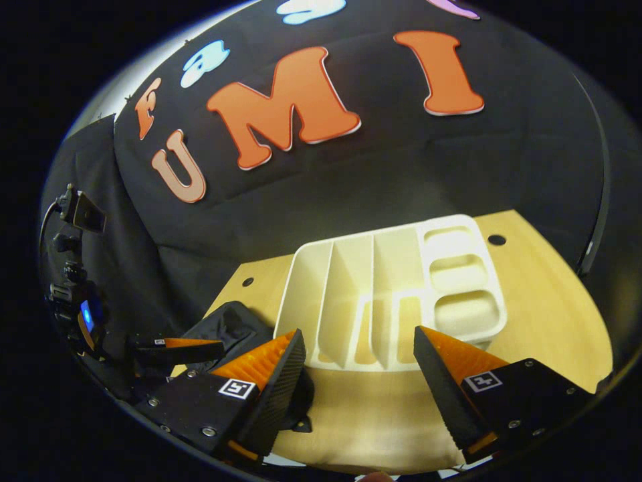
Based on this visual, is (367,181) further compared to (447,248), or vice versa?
(367,181)

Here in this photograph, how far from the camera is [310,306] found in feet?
1.52

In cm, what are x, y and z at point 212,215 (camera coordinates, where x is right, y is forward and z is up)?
(-42.4, 76.3, 11.4)

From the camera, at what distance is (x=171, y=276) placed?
39.56 inches

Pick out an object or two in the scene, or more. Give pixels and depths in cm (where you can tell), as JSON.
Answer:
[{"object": "bookshelf", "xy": [389, 288], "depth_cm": 45.8}, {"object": "schoolbag", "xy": [225, 328], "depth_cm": 49.8}, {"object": "table", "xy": [543, 301]}]

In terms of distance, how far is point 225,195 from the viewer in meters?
0.68

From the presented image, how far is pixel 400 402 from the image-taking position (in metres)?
0.23

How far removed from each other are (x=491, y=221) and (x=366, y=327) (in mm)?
506

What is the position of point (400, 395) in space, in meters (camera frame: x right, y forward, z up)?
(0.116, 0.242, -0.281)

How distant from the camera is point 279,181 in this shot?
59.6 centimetres

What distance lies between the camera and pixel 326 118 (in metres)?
0.43

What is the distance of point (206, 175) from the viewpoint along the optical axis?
0.63m

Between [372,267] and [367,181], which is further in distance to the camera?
[367,181]

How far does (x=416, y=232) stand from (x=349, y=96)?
365mm

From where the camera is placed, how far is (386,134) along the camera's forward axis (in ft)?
1.38

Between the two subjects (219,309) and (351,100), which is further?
(219,309)

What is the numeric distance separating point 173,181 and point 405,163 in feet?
2.73

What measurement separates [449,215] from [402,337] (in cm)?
41.2
